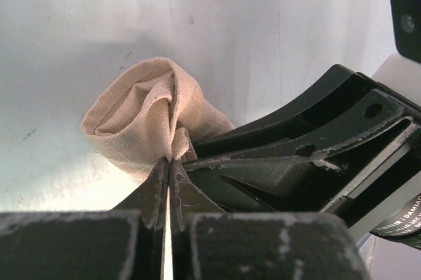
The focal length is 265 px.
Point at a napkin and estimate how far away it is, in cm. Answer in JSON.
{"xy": [141, 117], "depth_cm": 13.4}
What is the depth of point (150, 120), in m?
0.138
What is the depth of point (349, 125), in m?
0.122
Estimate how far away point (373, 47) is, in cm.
41.6
